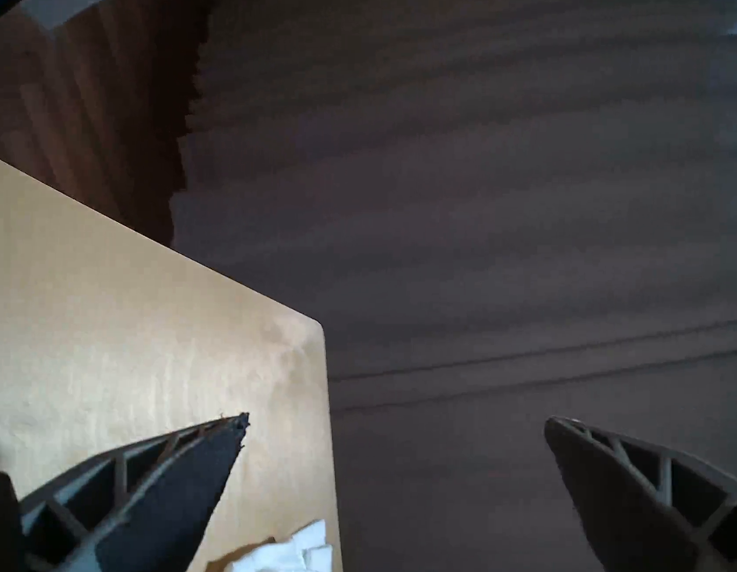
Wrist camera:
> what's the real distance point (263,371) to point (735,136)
137.9 cm
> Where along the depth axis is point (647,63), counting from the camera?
114.6 cm
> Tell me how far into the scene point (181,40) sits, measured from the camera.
172.9 cm
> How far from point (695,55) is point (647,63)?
17.1 cm
